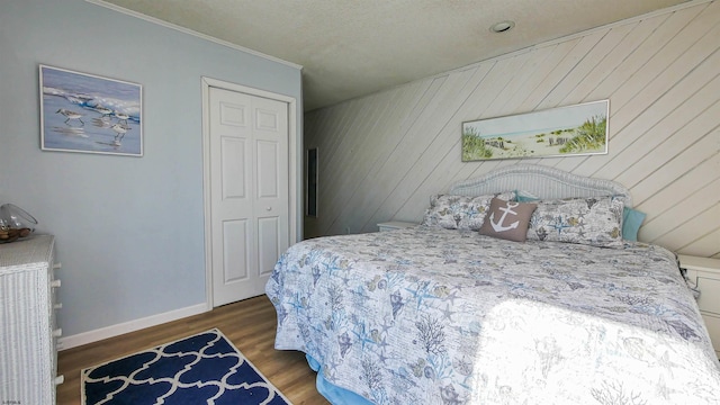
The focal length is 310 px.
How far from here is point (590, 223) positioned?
2170 mm

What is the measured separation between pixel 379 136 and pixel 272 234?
1.93 meters

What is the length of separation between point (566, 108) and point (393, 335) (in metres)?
2.46

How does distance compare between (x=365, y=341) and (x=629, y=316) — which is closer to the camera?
(x=629, y=316)

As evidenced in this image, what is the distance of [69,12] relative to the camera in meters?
2.11

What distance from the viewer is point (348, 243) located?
2029mm

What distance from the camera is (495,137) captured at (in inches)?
120

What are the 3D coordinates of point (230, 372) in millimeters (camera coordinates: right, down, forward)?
(-781, 1025, 1860)

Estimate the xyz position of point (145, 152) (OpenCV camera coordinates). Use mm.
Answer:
(-1684, -393, 2432)

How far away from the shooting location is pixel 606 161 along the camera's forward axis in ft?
8.08

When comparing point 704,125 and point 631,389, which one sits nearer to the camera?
point 631,389

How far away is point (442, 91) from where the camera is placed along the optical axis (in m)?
3.50

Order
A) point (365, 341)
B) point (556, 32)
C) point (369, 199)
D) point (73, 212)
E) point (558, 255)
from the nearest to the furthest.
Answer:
point (365, 341) → point (558, 255) → point (73, 212) → point (556, 32) → point (369, 199)

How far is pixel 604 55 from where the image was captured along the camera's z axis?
246cm

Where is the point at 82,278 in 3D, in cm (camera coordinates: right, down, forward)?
(-197, 54, 220)

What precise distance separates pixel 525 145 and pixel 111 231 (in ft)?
11.5

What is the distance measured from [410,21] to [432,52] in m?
0.62

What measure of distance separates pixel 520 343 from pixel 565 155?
2.24 meters

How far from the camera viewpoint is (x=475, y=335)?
108cm

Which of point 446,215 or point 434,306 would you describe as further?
point 446,215

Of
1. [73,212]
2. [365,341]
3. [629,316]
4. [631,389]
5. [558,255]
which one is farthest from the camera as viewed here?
[73,212]

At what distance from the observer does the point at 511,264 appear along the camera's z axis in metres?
1.61

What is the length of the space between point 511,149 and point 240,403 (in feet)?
9.51
